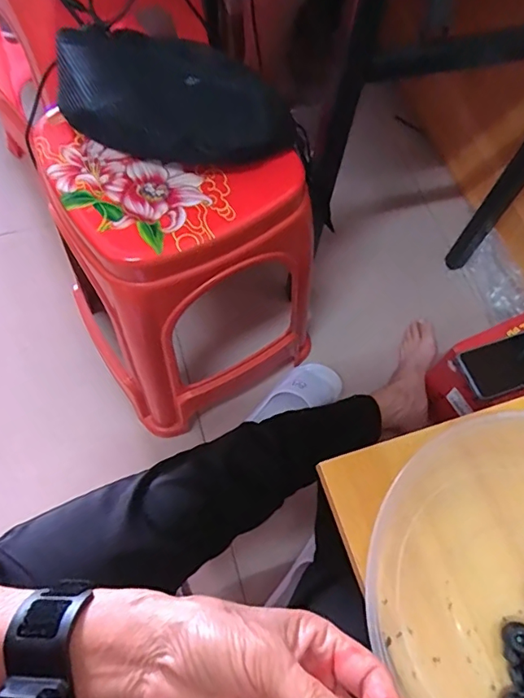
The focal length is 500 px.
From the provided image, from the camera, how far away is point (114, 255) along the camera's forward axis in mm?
528

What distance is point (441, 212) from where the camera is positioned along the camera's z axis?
1.160 meters

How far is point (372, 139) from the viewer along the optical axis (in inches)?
51.89

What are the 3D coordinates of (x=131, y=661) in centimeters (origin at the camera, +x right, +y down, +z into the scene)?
(-6.1, 14.7, 23.4)

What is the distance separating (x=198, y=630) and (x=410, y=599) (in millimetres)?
156

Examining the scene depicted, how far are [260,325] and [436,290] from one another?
398 millimetres

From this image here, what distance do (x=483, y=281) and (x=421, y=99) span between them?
0.437 meters

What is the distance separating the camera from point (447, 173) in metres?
1.194

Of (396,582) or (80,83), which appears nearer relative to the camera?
(396,582)

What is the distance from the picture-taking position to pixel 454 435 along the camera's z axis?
1.183 feet

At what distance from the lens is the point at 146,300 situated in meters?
0.570

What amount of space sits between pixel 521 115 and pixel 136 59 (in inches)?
29.60

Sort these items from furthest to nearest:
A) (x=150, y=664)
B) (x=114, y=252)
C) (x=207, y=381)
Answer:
(x=207, y=381), (x=114, y=252), (x=150, y=664)

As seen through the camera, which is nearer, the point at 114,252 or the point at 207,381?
the point at 114,252

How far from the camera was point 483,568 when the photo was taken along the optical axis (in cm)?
33.3

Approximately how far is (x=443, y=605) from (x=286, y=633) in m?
0.131

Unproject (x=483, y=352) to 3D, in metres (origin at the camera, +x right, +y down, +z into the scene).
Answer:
(0.394, 0.007, 0.881)

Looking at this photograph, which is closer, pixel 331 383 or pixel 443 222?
pixel 331 383

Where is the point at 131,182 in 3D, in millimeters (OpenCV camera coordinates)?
(-148, -188, 561)

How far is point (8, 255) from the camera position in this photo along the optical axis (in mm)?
1110

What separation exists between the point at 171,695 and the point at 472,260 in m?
1.041

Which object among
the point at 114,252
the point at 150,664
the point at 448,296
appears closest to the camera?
the point at 150,664

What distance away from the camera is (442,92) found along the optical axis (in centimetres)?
107.5
